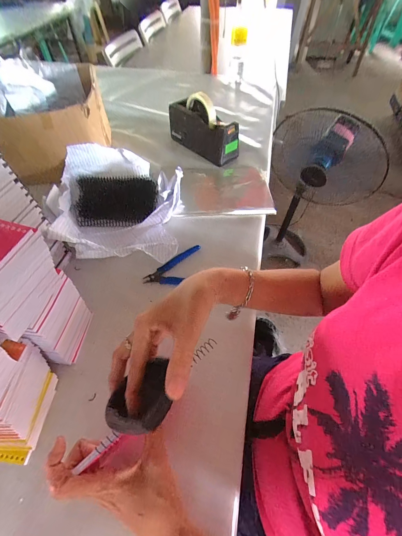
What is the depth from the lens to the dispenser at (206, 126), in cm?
64.9
